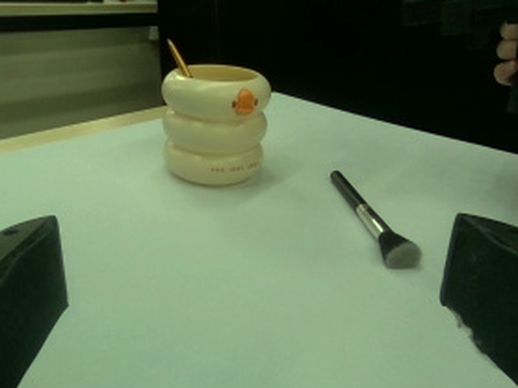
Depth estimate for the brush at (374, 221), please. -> ~33.9 cm.
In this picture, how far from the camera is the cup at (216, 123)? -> ~35.6 cm.
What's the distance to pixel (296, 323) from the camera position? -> ~23.9 cm.
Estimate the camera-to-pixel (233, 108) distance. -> ~34.6 cm.
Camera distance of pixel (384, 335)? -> ~24.0 cm.
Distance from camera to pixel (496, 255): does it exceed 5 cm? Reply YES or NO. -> YES.
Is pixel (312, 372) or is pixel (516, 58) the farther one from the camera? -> Pixel (516, 58).
